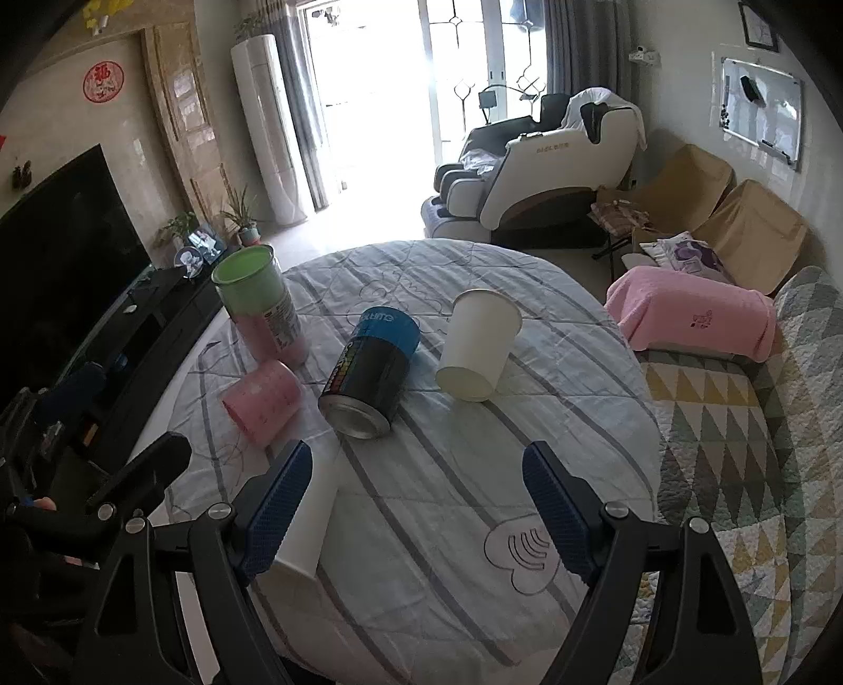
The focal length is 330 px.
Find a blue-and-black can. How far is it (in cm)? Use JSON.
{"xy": [371, 374], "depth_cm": 25.8}
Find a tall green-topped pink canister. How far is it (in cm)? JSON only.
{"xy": [261, 311], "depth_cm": 27.9}
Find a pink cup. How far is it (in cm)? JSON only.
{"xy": [263, 400], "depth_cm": 25.7}
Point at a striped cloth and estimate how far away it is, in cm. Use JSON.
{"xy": [448, 527], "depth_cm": 22.0}
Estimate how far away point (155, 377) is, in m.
1.231
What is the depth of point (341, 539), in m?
0.219
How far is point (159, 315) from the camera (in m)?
1.257
